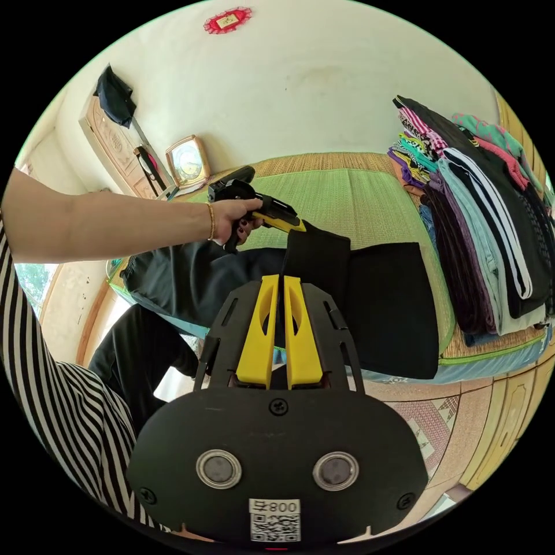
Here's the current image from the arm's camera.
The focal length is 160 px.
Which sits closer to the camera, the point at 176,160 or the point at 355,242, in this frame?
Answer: The point at 355,242
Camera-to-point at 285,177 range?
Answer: Around 634 mm
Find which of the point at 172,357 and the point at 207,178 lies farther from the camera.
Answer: The point at 207,178
